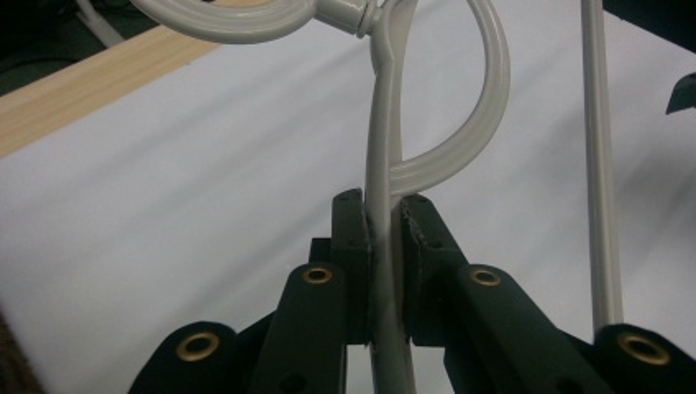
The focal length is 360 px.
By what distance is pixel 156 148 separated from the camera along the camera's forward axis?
0.285 meters

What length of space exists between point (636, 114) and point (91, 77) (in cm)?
52.3

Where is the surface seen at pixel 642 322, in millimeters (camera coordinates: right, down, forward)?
(199, 85, 239)

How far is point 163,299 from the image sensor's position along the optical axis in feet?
0.755

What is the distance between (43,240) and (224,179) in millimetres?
126

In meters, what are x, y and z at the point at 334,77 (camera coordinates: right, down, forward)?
(-0.013, -0.112, 0.334)

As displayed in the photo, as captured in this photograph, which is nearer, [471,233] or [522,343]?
[522,343]

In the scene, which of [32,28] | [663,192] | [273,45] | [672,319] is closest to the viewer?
[672,319]

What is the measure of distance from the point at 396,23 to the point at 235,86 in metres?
0.249

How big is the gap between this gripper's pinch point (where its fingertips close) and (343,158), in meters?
0.182

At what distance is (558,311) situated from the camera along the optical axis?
241 millimetres

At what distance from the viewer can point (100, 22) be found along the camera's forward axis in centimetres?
128.0

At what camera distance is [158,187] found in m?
0.269

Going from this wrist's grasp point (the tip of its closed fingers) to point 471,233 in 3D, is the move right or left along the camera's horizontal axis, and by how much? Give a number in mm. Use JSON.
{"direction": "right", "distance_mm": 82}

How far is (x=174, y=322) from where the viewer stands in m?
0.224

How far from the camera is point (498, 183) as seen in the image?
288 mm

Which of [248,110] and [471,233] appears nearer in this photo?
[471,233]

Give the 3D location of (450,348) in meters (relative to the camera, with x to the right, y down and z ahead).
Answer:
(0.020, 0.029, 0.068)

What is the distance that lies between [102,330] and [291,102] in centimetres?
21.8

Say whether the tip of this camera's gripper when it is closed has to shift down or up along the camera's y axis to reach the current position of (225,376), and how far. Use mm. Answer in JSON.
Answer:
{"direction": "down", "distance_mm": 19}

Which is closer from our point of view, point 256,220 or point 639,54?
point 256,220

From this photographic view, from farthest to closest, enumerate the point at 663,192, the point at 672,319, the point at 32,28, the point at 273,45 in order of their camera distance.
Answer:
the point at 32,28
the point at 273,45
the point at 663,192
the point at 672,319

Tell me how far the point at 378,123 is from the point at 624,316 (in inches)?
9.99

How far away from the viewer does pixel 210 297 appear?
0.232 meters

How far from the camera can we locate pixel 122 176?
0.890 ft

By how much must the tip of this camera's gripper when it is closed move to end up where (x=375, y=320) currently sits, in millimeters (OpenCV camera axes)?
(-3, 21, -31)

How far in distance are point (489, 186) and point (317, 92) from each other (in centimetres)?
17.0
